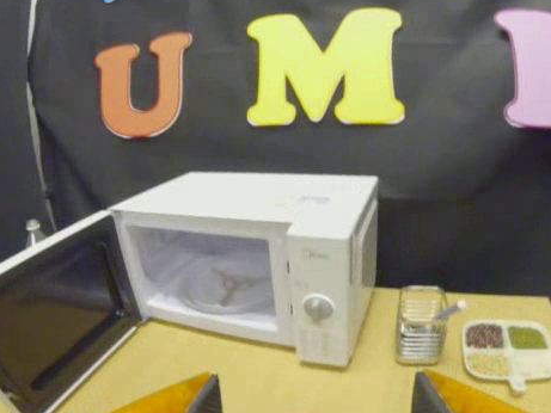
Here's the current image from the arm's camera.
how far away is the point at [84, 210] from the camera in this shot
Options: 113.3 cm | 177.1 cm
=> 113.3 cm
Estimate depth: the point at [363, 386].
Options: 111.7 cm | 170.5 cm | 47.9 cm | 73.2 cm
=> 47.9 cm
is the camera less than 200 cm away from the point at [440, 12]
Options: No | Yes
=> Yes
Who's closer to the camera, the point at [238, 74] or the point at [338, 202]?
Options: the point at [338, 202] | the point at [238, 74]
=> the point at [338, 202]
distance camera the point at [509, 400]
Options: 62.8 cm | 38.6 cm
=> 38.6 cm
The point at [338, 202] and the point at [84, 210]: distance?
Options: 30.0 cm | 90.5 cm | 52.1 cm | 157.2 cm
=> 90.5 cm
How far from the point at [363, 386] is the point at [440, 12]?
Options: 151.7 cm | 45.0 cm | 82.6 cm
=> 82.6 cm
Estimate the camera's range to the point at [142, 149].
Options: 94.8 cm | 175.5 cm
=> 94.8 cm
